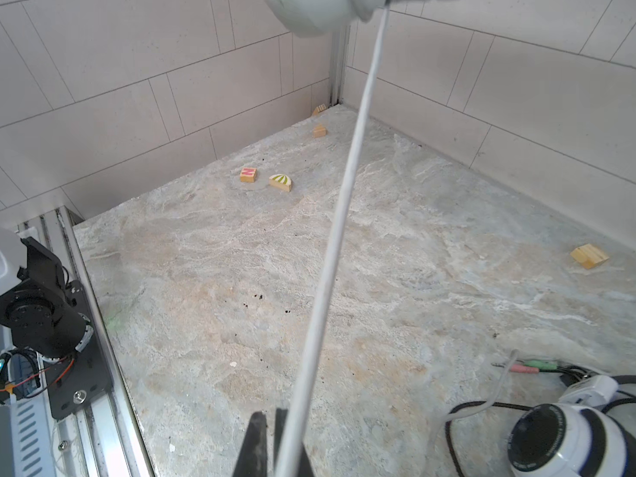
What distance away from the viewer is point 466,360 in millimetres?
396

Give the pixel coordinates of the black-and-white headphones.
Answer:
[571, 450]

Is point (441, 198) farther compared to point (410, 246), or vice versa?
point (441, 198)

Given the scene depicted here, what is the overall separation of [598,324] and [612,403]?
0.11m

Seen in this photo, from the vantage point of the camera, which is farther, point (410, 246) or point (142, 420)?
point (410, 246)

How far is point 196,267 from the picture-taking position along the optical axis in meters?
0.46

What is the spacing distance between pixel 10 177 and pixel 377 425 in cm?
70.4

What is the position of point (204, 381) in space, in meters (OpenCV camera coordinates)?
(-0.147, 0.174, 0.346)

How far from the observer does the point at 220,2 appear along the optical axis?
22.38 inches

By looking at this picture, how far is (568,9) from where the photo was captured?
50.5cm

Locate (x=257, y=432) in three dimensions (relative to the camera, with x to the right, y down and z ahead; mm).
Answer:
(-17, 51, 77)

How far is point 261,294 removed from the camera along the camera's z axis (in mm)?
434

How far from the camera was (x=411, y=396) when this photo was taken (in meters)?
0.36

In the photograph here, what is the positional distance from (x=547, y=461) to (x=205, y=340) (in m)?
0.37

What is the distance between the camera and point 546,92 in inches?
21.95

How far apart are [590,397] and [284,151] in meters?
0.60

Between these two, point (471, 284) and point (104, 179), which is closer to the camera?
point (471, 284)

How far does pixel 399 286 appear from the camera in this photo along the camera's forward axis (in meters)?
0.46
